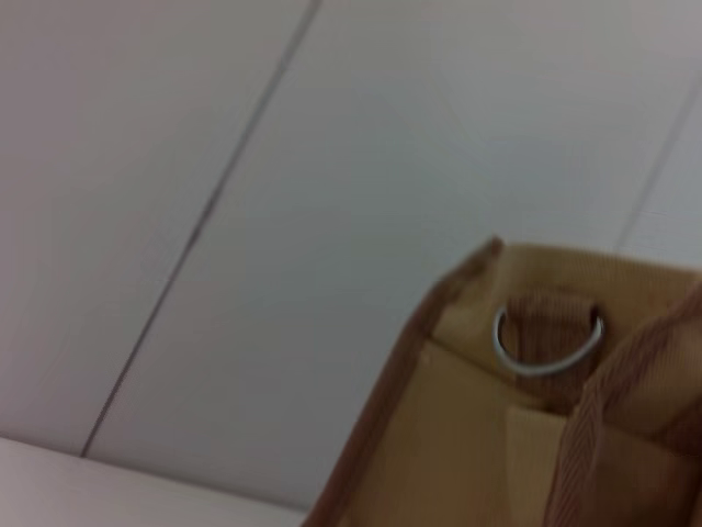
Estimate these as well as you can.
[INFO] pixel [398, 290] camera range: 59 cm
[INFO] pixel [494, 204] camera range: 59 cm
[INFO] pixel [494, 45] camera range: 56 cm
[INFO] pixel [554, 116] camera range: 60 cm
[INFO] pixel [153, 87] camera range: 54 cm
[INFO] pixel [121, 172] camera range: 54 cm
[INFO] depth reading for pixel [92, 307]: 56 cm
